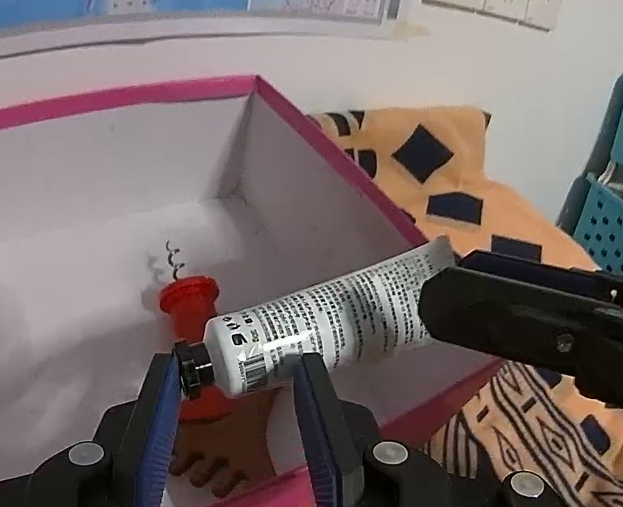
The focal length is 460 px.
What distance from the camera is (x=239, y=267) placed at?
1.023ft

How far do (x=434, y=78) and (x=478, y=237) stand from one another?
0.169 metres

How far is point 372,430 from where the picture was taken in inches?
3.55

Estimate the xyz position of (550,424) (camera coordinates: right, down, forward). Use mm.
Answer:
(167, 114, 271)

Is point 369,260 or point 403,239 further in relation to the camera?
point 369,260

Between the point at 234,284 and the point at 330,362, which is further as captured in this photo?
the point at 234,284

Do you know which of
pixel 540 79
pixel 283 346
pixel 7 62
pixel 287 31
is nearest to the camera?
pixel 283 346

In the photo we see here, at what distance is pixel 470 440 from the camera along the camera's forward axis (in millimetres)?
252

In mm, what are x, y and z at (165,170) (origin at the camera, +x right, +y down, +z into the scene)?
(-102, -59, 311)

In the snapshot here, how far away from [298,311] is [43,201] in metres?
0.227

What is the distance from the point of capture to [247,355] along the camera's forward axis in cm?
12.2

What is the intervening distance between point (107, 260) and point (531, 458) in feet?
1.007

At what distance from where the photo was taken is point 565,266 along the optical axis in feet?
1.331

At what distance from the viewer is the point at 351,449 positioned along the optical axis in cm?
8.3

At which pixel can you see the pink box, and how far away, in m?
(58, 111), 0.237 m

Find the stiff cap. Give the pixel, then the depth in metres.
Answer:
[194, 368], 0.120 metres

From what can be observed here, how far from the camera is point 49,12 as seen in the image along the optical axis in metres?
0.232

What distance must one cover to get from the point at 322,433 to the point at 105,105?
24.2cm

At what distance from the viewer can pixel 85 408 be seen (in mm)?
213
